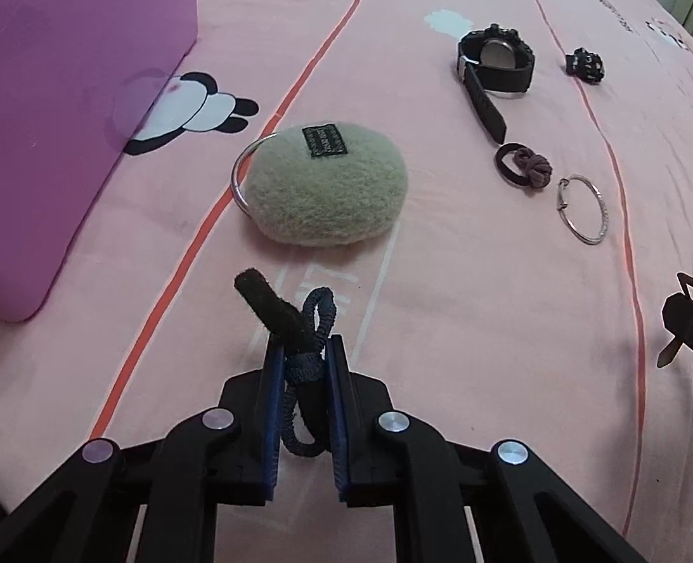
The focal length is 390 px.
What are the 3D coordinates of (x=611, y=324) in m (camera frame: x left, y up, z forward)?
(-0.149, -0.027, 0.180)

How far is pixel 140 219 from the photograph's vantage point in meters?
0.186

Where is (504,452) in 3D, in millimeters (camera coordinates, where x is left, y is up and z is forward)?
(-33, -36, 71)

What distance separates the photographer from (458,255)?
19.3cm

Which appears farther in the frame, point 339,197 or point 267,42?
point 267,42

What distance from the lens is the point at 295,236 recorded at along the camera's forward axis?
16.6 centimetres

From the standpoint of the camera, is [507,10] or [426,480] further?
[507,10]

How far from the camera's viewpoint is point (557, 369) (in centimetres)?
16.6

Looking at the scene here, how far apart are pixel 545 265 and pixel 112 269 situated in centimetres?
22.9

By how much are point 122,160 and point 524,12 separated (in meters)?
0.527

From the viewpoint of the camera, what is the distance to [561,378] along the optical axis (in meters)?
0.164

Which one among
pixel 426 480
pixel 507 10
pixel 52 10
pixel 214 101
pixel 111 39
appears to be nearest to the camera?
pixel 426 480

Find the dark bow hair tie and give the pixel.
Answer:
[299, 331]

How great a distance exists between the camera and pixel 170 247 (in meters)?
0.179

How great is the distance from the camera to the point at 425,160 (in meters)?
0.224

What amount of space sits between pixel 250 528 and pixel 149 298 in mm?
111

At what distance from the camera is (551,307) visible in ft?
0.601

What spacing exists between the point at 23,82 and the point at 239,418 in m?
0.152
